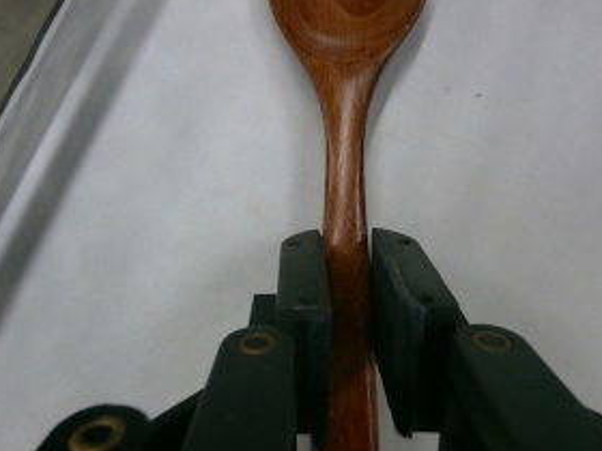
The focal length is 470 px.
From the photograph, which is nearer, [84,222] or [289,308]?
[289,308]

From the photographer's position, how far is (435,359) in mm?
70

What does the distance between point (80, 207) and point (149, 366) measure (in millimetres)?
42

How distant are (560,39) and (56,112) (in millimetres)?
133

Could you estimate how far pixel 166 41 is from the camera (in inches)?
4.81

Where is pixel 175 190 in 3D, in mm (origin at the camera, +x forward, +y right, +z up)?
(116, -31, 9)

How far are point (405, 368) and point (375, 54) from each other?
2.45 inches

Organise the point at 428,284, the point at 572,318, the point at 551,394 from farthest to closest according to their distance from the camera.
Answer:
1. the point at 572,318
2. the point at 428,284
3. the point at 551,394

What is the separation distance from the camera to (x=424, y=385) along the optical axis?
2.74 inches

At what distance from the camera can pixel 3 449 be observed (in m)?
0.105

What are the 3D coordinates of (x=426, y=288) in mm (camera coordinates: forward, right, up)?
(74, 20, -10)

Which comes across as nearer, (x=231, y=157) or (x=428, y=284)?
(x=428, y=284)

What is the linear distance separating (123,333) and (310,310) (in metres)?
0.060

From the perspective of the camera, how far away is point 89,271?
112mm

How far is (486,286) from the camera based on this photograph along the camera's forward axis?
0.372 ft

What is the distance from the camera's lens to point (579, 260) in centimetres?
11.5

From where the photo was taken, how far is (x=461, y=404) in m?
0.063
